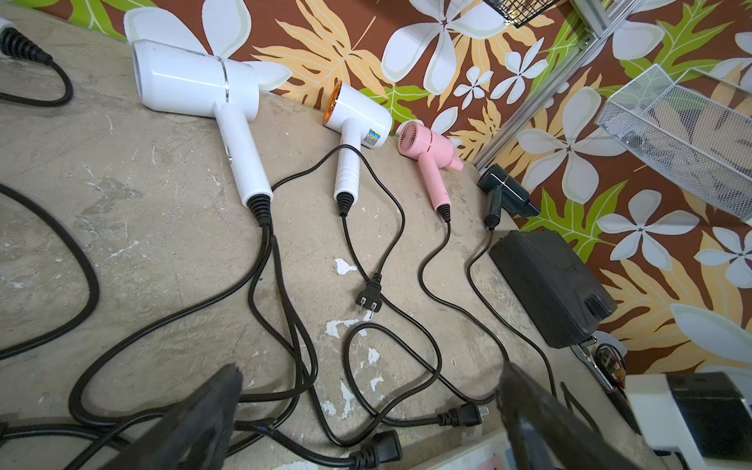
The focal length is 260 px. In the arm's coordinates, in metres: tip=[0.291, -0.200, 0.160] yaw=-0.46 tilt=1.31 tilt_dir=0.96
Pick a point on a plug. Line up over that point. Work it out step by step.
Plug: at (382, 451)
Going straight down, the gripper lands at: (268, 449)
Gap right in the image: about 0.081 m
Gap up in the image: about 0.002 m
Image right, in the arm's axes = (cos(yaw), sin(yaw)) = (cos(-0.46), sin(-0.46)) = (0.896, -0.444)
Image up, in the arm's axes = (-sin(yaw), cos(yaw)) = (0.444, 0.896)
Move = gap right * image right + gap up * image up = 0.081 * (0.896, -0.444) + 0.002 * (0.444, 0.896) = (0.073, -0.034) m
Goal = tip + move = (0.291, -0.200) + (0.073, -0.034) = (0.364, -0.234) m
Length of the move = sqrt(0.073^2 + (-0.034)^2) = 0.081 m
Already lined up (within 0.02 m)? 0.081 >= 0.02, so no
